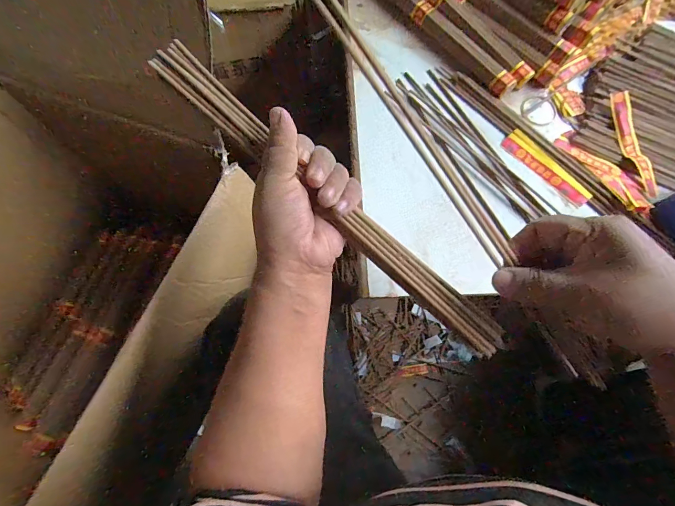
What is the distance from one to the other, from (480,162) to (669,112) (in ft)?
0.797

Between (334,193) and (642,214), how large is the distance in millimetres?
361

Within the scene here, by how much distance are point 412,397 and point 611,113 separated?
1.929 feet

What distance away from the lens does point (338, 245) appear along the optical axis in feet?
0.844

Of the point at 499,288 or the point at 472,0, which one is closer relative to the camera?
the point at 499,288

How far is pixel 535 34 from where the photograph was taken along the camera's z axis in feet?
1.407

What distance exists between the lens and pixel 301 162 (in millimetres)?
248

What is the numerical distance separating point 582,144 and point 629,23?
23.2cm

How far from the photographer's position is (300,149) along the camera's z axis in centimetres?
25.0

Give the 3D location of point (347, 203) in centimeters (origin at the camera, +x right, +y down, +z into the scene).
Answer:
(0.7, -3.4, 24.1)

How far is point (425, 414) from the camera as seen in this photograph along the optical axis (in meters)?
0.713

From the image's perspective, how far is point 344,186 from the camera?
9.63 inches

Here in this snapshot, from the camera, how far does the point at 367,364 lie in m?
0.741

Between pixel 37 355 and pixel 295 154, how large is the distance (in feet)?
2.137

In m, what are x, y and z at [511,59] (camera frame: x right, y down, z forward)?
(0.213, -0.237, 0.425)

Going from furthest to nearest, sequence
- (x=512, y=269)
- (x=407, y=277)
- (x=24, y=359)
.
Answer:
(x=24, y=359)
(x=407, y=277)
(x=512, y=269)

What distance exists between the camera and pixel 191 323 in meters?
0.391

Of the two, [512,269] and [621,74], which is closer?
[512,269]

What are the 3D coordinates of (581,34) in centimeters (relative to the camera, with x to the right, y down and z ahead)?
(30.1, -26.9, 42.8)

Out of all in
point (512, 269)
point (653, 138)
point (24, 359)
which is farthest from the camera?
point (24, 359)

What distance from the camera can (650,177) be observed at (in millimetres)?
398

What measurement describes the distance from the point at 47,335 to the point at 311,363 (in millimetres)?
619

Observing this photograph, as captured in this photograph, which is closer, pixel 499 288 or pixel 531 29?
pixel 499 288
